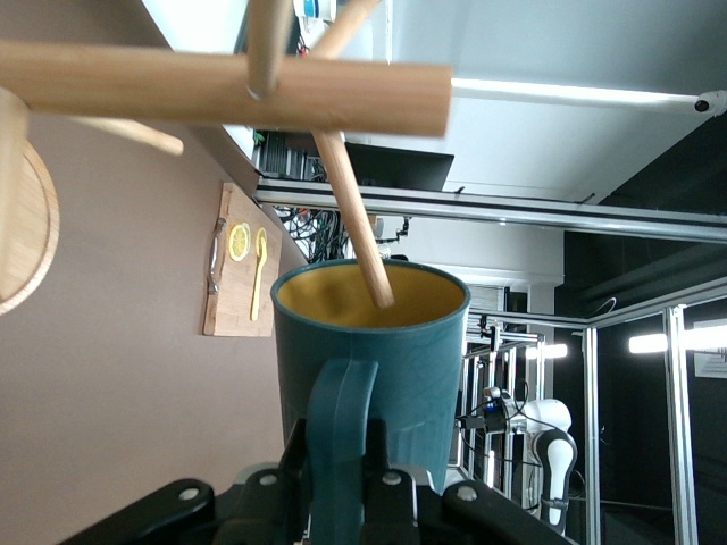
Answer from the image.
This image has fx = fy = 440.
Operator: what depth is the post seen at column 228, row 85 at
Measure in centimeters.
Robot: Depth: 14 cm.
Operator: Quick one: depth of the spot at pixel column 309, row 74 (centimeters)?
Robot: 14 cm or so.
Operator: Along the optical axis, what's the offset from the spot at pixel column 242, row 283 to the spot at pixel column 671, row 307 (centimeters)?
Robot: The spot at pixel column 671, row 307 is 57 cm farther back.
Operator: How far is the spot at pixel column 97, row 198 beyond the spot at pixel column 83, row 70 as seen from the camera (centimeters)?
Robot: By about 25 cm.
